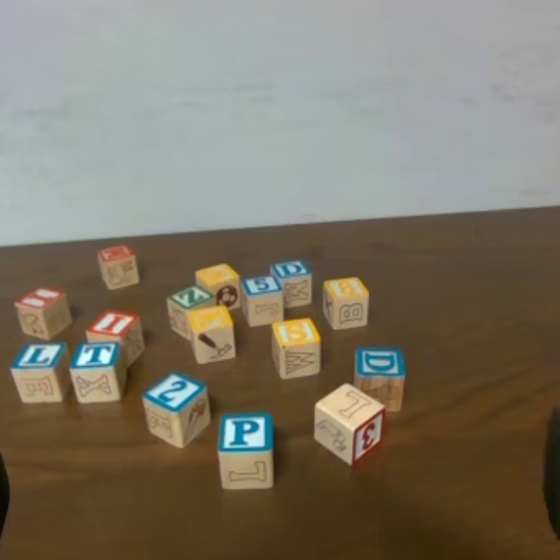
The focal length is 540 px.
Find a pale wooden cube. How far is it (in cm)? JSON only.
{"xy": [348, 412], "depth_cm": 31.0}
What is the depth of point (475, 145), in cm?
60.9
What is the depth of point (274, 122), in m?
0.574
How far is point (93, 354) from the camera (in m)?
0.368
